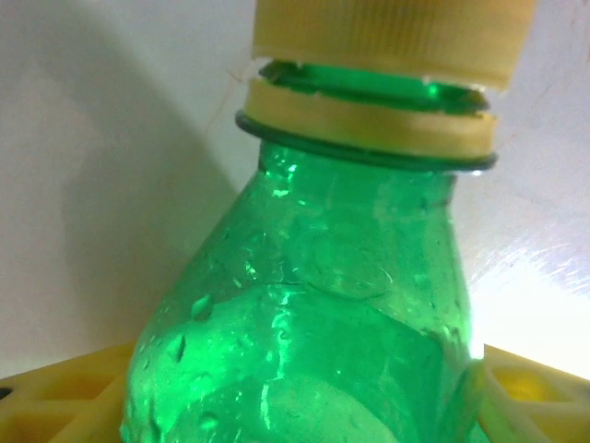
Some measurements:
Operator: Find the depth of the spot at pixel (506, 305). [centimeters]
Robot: 11.5 centimeters
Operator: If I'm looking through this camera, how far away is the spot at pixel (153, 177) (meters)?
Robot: 0.075 meters
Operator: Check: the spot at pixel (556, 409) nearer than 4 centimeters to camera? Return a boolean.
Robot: false
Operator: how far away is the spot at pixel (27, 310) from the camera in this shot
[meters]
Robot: 0.081 meters
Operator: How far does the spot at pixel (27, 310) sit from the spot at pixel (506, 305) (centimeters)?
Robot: 13.3 centimeters
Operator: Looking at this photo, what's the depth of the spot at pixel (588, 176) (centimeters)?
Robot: 10.1 centimeters
